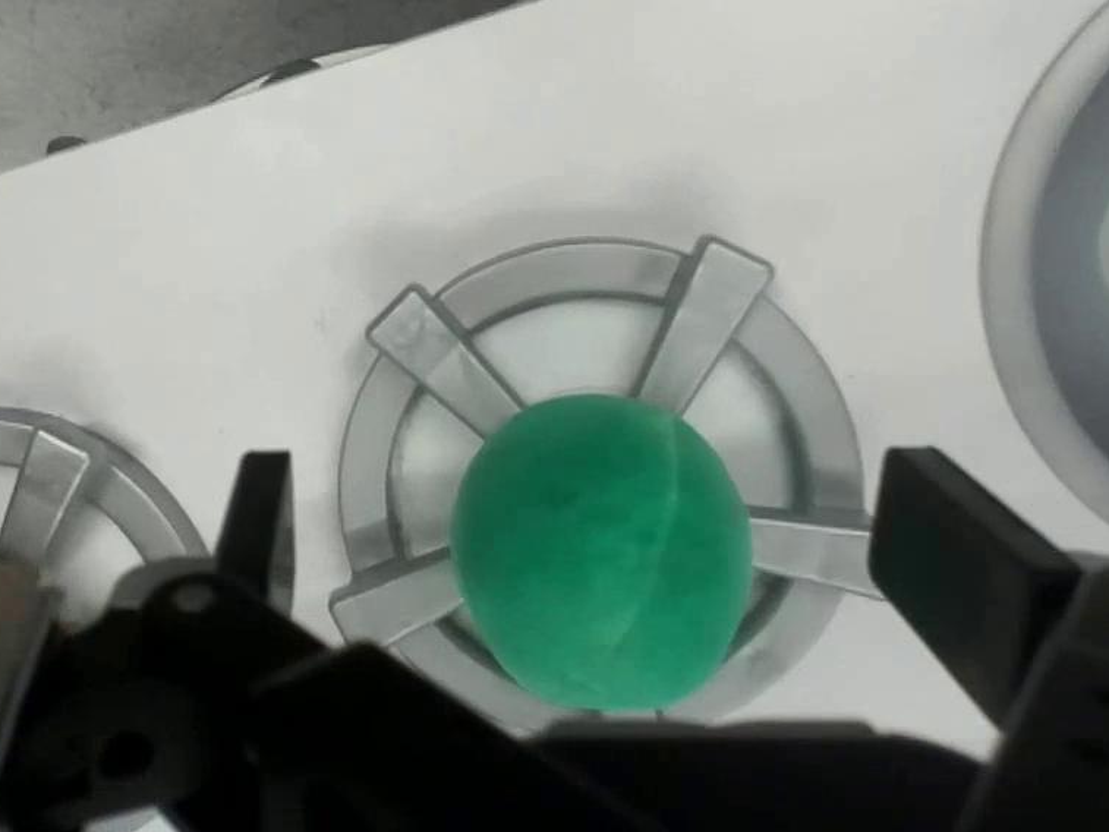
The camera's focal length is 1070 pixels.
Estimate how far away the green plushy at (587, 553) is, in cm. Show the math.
Real span ≈ 6.6 cm
Opposite edges: (450, 553), (753, 553)
Span in pixels = 753 - 450 = 303 px
Distance from the camera = focal length * real span / span in pixels = 1070 * 6.6 / 303 = 23.3 cm
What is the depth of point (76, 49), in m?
0.735
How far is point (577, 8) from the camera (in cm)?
27.9
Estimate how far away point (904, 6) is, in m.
0.270
